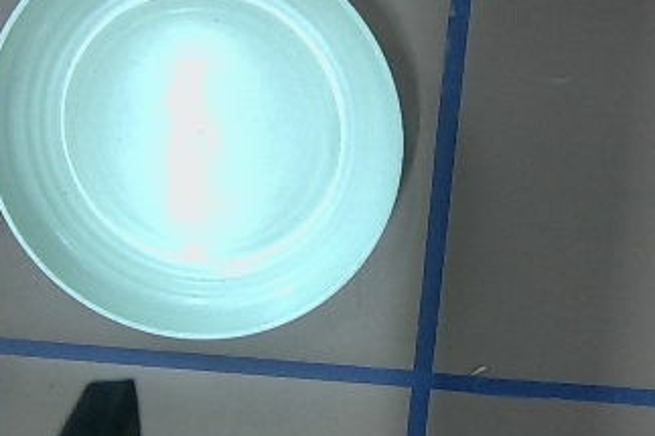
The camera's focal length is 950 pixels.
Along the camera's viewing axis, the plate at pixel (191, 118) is 45.4 cm out.
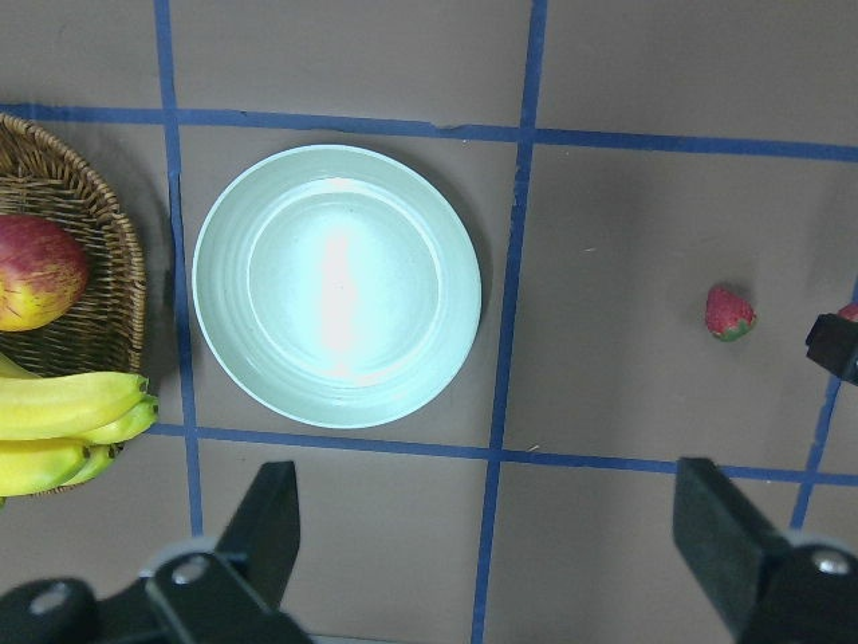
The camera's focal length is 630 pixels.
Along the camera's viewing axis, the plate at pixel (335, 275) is 43.8 cm out.
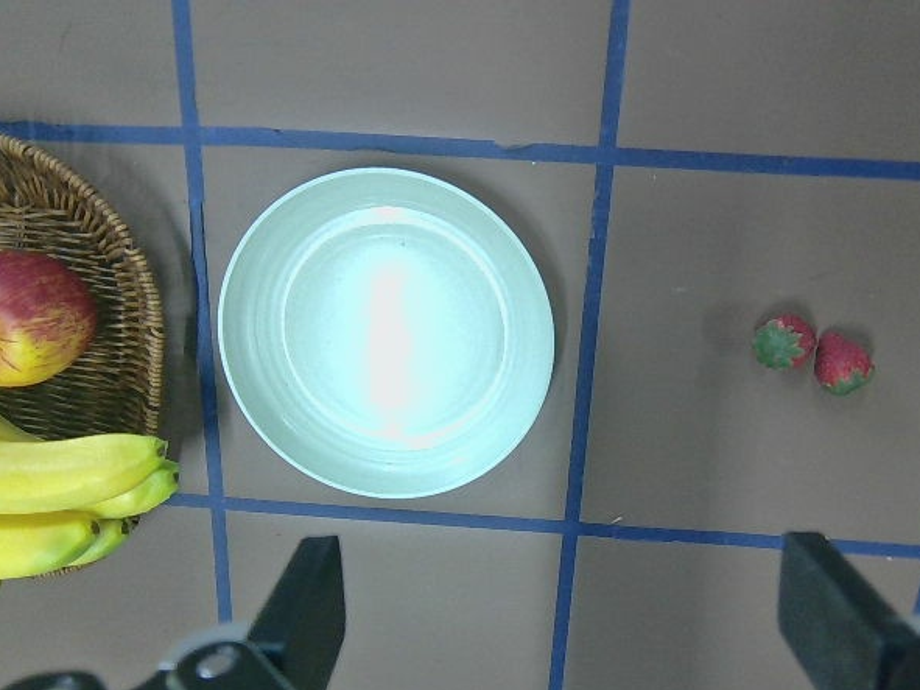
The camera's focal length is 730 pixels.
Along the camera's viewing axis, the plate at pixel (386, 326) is 43.7 cm out.
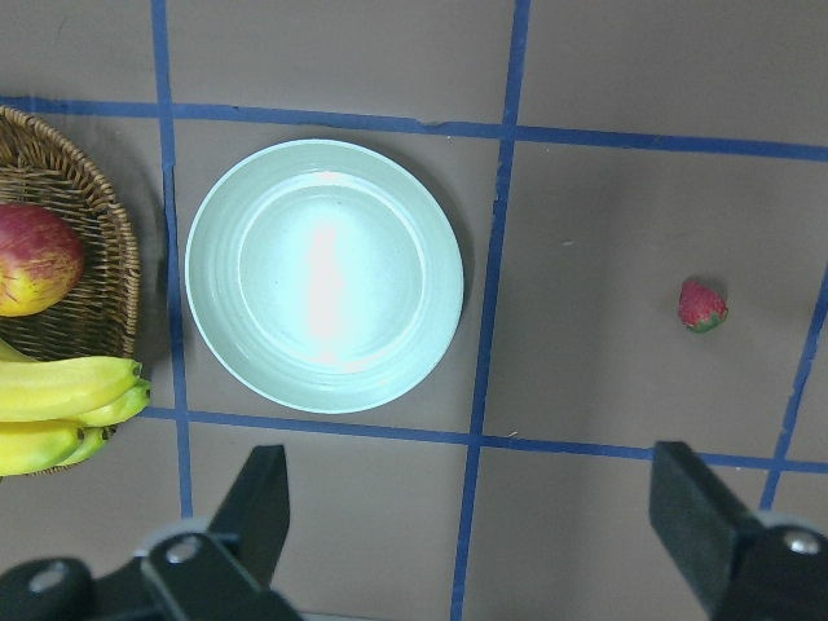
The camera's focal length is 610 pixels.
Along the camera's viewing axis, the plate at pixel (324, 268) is 43.9 cm out.
